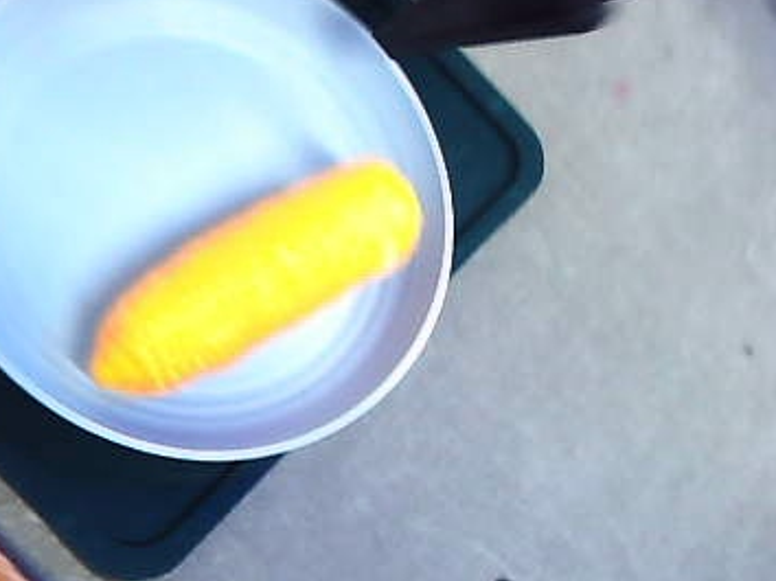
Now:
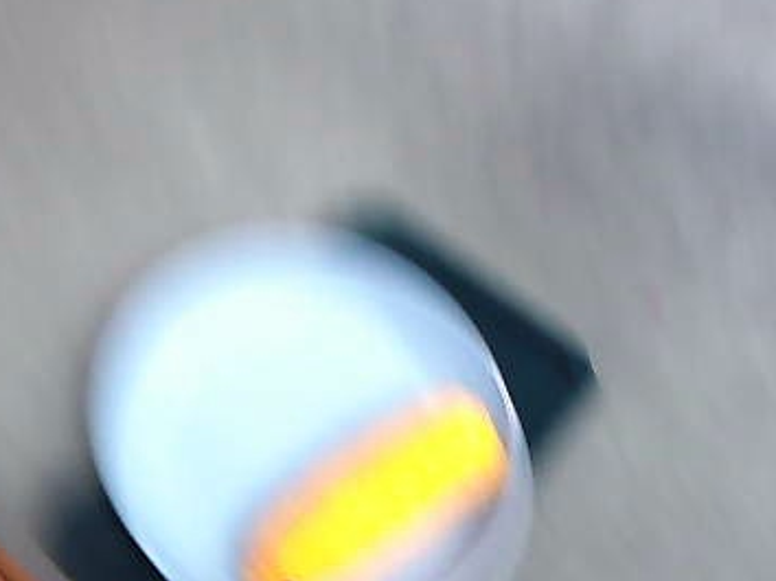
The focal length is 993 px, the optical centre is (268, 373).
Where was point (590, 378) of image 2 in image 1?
[538, 170]
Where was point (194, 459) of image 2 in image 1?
[47, 204]
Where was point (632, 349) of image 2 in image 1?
[585, 144]
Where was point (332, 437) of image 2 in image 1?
[223, 200]
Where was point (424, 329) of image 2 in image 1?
[352, 83]
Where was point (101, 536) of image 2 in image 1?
out of view
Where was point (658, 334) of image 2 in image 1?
[617, 131]
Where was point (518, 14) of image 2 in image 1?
out of view
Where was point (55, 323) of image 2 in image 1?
out of view
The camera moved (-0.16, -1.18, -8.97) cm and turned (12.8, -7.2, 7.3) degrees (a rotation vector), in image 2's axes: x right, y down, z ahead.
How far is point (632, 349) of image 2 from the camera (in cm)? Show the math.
Same point in image 1: (585, 144)
Lens distortion: small
Corrected for the turn = (585, 144) rotated by (-12.8, 7.2, -7.3) degrees = (698, 317)
Disparity in x = 698 − 632 = 66 px
Pixels from centre = 698 − 268 = 430 px
Depth = (focal length × move right − pixels from centre × move ahead) ÷ disparity = (993 × (-0.16) − 430 × (-8.97)) ÷ 66 = (-158.88 − (-3857.1)) ÷ 66 = 3698.22 ÷ 66 = 56.0 cm
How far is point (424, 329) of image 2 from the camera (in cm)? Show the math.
Same point in image 1: (352, 83)
Lens distortion: small
Corrected for the turn = (352, 83) rotated by (-12.8, 7.2, -7.3) degrees = (451, 294)
Disparity in y = 294 − 329 = -35 px
Pixels from centre = 294 − 373 = -79 px
Depth = (focal length × move down − pixels from centre × move ahead) ÷ disparity = (993 × (-1.18) − (-79) × (-8.97)) ÷ (-35) = (-1171.74 − 708.63) ÷ (-35) = -1880.37 ÷ (-35) = 53.7 cm
